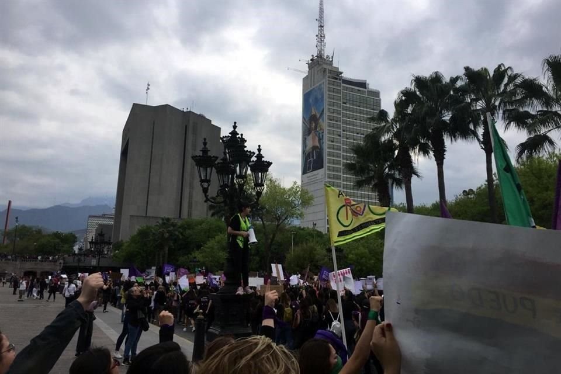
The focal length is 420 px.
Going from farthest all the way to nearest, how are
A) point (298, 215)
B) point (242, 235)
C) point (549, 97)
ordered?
point (298, 215)
point (549, 97)
point (242, 235)

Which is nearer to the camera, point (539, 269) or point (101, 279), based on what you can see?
point (539, 269)

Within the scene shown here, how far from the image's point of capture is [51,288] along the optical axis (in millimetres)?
30766

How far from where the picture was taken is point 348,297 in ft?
27.8

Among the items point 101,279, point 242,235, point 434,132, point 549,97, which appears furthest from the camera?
point 434,132

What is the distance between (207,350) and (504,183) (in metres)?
2.58

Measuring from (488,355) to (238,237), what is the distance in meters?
6.66

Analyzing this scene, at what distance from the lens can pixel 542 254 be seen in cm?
158

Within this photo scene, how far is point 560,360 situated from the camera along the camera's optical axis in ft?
5.14

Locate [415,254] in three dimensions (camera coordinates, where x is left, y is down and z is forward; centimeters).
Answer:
(-62, 31, 193)

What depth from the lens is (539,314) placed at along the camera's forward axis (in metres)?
1.61

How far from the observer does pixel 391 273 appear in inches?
79.7

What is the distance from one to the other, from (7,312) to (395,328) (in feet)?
74.6

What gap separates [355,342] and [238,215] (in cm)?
310

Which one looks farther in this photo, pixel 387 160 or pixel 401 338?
pixel 387 160

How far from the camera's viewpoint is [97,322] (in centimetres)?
1666

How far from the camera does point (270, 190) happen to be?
4631cm

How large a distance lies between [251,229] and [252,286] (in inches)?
425

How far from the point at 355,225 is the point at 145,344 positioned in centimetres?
743

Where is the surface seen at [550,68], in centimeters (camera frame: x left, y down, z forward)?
(-973, -427, 1517)

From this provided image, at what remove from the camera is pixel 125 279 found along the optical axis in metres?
24.1

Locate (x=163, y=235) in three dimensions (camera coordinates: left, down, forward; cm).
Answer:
(1632, 683, 5891)

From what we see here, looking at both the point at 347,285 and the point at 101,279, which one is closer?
the point at 101,279
